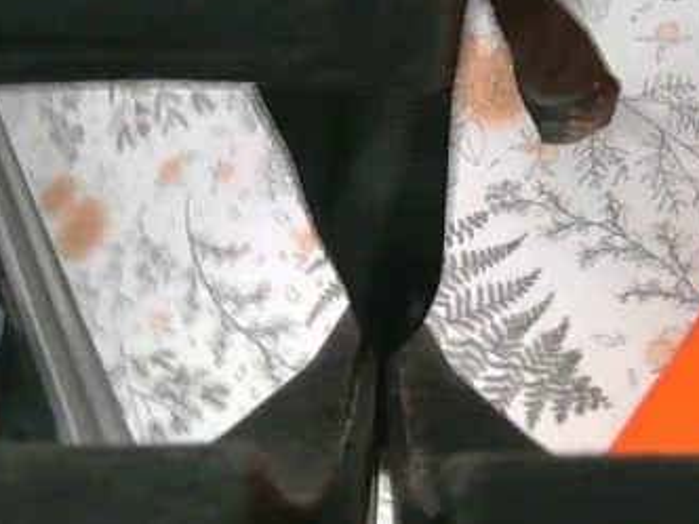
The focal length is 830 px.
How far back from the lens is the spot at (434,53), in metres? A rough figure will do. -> The depth is 0.08 metres.
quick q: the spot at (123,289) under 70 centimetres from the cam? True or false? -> true
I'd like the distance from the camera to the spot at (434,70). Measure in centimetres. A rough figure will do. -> It's 8 centimetres away.
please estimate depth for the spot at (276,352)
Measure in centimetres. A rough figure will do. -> It's roughly 40 centimetres from the lens.
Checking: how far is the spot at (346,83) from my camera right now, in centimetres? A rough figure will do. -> I'd say 8 centimetres.
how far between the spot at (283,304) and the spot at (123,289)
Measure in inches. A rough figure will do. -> Approximately 4 inches.
